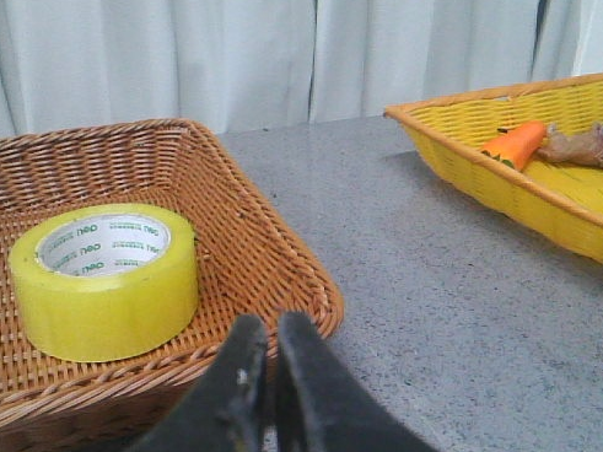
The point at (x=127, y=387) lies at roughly 26.6 centimeters from the camera.
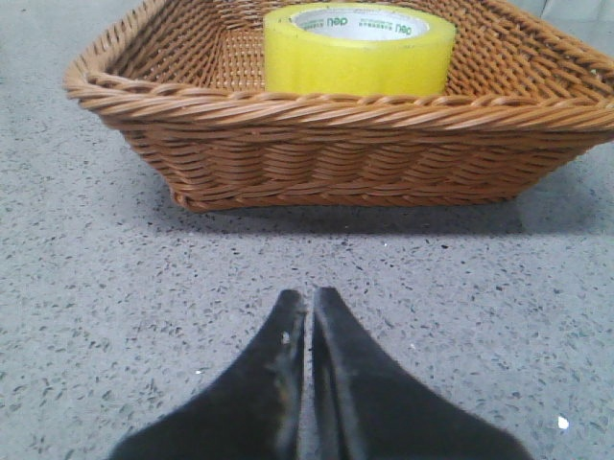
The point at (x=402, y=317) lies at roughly 17.9 centimeters from the camera.
